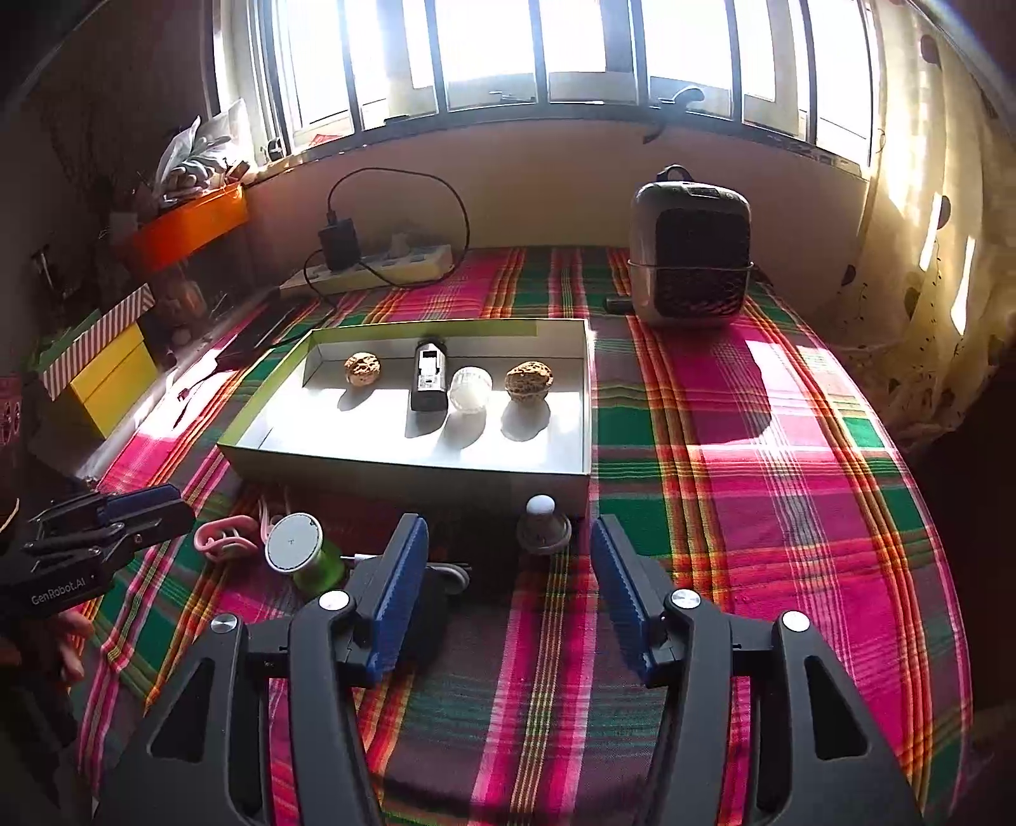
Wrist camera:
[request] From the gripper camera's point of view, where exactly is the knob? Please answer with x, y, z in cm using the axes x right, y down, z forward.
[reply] (1.8, 4.6, 17.7)
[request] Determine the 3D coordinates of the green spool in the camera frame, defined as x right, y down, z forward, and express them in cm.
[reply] (-9.8, 5.9, 16.1)
